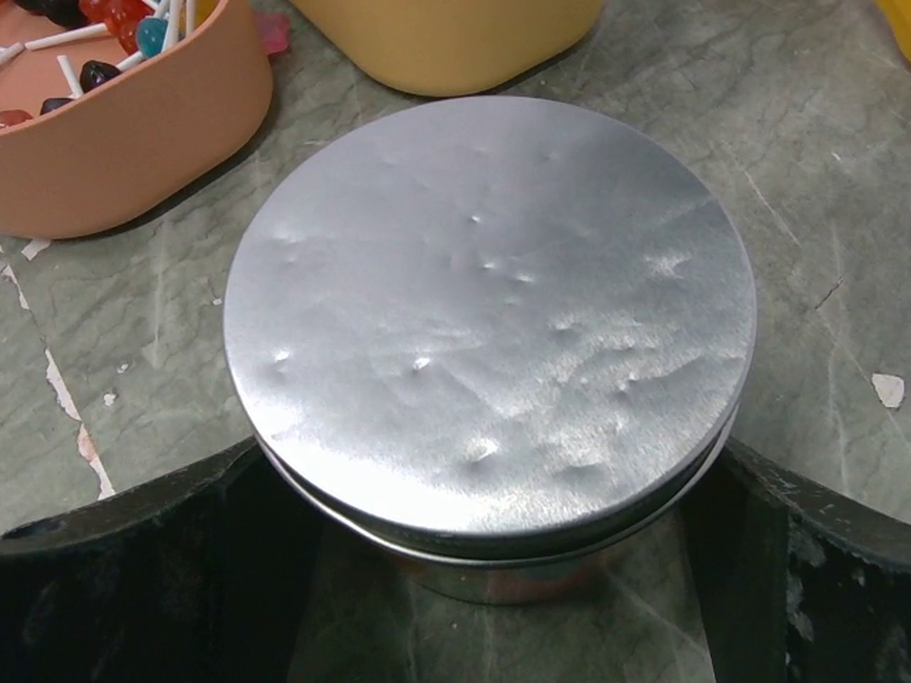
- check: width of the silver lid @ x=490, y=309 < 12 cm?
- Yes.
